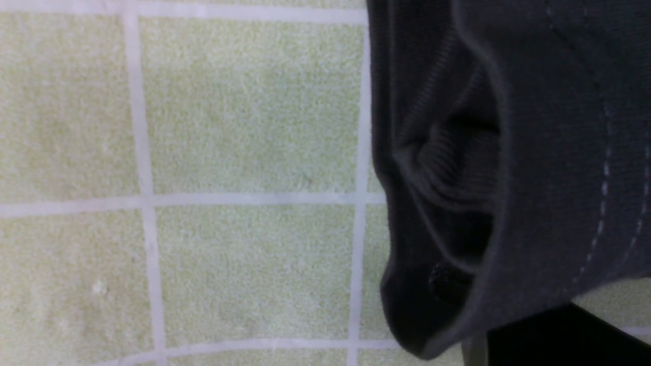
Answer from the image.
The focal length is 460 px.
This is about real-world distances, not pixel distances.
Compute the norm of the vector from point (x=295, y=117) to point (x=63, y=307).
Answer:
6.9 centimetres.
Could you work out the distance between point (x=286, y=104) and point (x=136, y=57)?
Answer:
3.1 centimetres.
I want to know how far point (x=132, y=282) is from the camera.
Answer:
10.6 centimetres.
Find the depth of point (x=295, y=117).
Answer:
9.8 centimetres.
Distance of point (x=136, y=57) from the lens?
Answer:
9.1 centimetres.
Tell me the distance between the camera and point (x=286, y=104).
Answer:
9.7 centimetres.
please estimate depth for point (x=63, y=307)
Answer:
10.6 centimetres.
